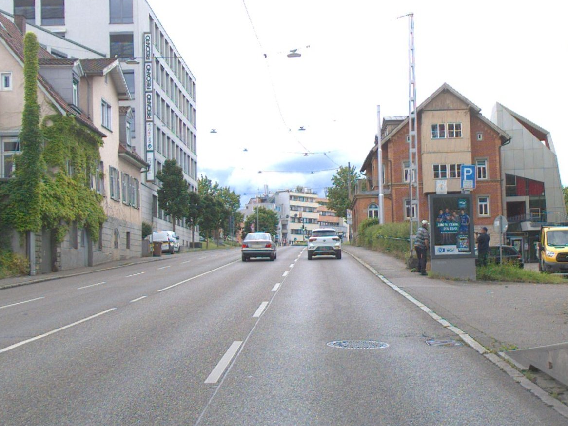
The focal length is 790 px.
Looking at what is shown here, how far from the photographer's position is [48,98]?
37224mm

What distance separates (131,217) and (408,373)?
43.4 metres

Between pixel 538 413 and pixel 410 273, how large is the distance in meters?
19.4

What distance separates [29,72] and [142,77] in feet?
141

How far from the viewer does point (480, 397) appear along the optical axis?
7.20m

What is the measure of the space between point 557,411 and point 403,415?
142cm

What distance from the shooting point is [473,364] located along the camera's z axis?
8.96 meters

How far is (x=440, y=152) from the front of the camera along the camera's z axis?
233 ft

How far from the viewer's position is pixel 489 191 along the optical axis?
72.0m

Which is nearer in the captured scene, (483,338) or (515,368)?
(515,368)

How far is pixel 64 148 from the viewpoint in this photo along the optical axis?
37289 millimetres

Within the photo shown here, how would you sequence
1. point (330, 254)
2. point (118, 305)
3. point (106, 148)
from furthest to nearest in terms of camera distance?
point (106, 148), point (330, 254), point (118, 305)

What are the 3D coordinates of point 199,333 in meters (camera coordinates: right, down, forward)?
(-1.26, 1.72, 11.88)

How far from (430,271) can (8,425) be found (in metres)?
19.4

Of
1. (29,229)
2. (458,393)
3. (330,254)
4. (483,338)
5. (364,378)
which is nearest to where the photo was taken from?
(458,393)

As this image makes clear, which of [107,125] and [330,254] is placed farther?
[107,125]

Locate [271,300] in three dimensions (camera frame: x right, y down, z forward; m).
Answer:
(-0.26, 1.82, 17.23)

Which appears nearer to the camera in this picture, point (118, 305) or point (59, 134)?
point (118, 305)

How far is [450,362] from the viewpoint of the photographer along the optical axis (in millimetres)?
9130

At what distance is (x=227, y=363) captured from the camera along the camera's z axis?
9081mm

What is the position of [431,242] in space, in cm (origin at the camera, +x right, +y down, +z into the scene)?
(484, 90, 2558)

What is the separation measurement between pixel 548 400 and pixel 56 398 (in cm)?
451

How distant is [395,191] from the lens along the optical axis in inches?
2848
